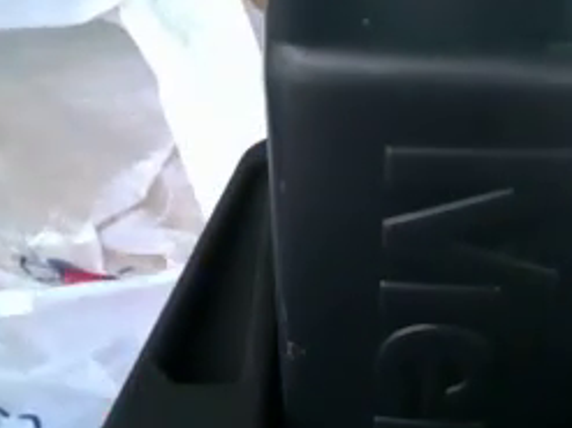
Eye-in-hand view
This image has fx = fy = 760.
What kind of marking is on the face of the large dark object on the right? Raised letters turned sideways
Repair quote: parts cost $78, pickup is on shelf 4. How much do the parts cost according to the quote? $78
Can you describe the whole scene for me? A large black object with sideways raised letters fills the right side of the view, with another dark, slanted piece next to it. On the left are pale, crumpled, paper-like or plastic-like materials over a beige surface, with a small red and dark item among them.
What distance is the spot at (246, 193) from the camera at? The spot at (246, 193) sits about 10.7 cm away.
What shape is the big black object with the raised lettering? It is a blocky, roughly rectangular shape with a rounded corner.
